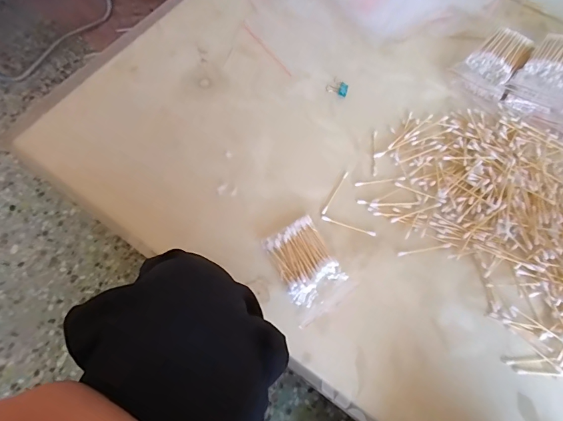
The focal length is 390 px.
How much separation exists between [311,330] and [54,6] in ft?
3.880

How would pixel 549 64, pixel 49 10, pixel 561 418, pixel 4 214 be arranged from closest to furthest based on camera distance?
pixel 561 418 → pixel 549 64 → pixel 4 214 → pixel 49 10

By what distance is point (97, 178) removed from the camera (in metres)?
0.477

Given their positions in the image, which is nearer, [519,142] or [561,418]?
[561,418]

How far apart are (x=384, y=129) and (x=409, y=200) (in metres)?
0.108

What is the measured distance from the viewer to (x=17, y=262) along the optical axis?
856 millimetres

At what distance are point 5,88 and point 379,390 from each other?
1193 mm

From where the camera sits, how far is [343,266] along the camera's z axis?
0.449 m

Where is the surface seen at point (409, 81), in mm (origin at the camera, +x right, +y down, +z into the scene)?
(187, -188, 562)

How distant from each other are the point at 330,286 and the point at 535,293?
237mm

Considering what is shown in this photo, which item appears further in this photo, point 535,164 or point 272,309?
point 535,164

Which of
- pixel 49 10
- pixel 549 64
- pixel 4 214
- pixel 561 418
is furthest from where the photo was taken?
pixel 49 10

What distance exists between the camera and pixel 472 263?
455mm

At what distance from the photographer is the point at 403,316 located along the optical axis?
0.434 m

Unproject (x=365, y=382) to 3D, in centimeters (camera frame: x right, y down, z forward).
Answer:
(8.9, 18.1, 40.5)

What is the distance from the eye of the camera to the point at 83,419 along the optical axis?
23.6 centimetres

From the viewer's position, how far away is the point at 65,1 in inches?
42.91

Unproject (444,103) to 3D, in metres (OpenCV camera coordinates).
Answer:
(0.234, -0.153, 0.553)

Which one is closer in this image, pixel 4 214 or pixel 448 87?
pixel 448 87

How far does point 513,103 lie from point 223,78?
0.411 m

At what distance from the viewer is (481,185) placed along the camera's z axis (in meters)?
0.483

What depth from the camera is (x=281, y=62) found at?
57.5cm

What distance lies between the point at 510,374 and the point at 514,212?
187 millimetres
